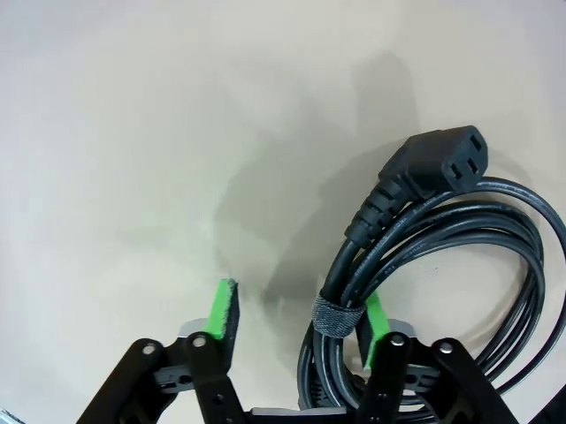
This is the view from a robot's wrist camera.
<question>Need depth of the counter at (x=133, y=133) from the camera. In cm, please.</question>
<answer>12.9 cm</answer>
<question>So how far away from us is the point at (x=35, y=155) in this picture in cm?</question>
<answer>13.5 cm</answer>
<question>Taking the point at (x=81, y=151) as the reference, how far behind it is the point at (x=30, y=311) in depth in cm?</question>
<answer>4.9 cm</answer>
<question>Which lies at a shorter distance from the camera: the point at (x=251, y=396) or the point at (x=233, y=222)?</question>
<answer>the point at (x=233, y=222)</answer>
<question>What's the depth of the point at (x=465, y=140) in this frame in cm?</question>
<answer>8.6 cm</answer>
